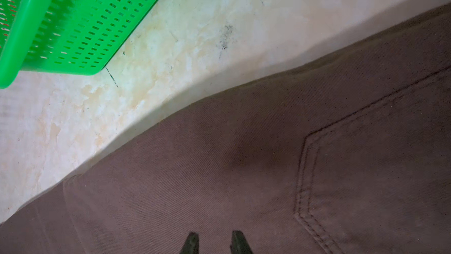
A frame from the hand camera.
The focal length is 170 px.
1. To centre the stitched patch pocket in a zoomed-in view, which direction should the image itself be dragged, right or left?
left
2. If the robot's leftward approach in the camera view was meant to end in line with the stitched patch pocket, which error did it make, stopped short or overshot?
overshot
